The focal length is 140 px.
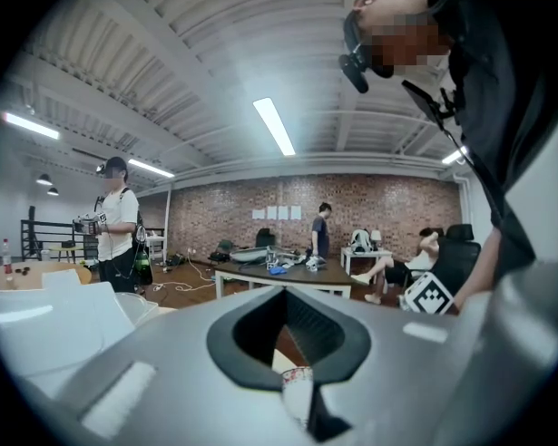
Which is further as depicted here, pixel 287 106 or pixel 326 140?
pixel 326 140

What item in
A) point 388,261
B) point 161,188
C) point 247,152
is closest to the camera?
point 388,261

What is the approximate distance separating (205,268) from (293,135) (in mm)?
3628

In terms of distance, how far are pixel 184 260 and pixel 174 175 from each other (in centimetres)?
237.0

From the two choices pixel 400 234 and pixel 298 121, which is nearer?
pixel 298 121

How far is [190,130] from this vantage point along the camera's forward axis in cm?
210.0

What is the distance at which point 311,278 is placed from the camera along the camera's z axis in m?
1.005

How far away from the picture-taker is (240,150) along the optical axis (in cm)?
300.2

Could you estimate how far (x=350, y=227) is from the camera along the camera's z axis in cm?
267.6

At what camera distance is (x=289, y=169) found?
119.57 inches

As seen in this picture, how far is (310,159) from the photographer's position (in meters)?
2.542

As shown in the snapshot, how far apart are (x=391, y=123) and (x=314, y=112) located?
1582 millimetres

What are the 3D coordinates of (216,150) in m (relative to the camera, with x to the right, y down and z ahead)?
(-1.536, -1.766, 2.970)

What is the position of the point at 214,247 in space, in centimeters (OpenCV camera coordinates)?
(-168.8, 65.7, 338.6)

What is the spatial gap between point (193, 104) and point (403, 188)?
4366 mm

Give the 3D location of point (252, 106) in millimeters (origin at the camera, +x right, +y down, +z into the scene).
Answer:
(-408, -1790, 1709)

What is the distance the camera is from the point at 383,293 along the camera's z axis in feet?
6.101

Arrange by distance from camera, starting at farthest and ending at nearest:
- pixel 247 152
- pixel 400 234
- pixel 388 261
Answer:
pixel 247 152, pixel 400 234, pixel 388 261

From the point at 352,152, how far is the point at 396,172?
130.2 cm

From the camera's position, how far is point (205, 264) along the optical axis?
3410mm

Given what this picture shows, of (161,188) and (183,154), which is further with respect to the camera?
(161,188)

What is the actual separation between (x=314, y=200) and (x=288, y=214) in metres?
0.628

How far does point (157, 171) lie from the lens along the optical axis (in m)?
2.477
